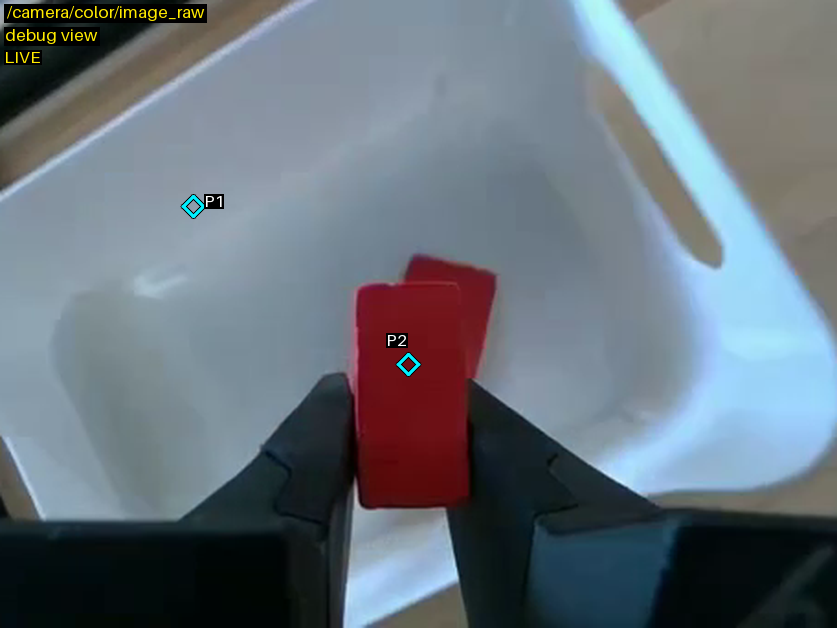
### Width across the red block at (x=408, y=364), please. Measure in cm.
~1.5 centimetres.

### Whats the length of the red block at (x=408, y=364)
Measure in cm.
~3.0 centimetres.

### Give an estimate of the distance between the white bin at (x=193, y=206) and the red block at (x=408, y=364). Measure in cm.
~14.3 centimetres.

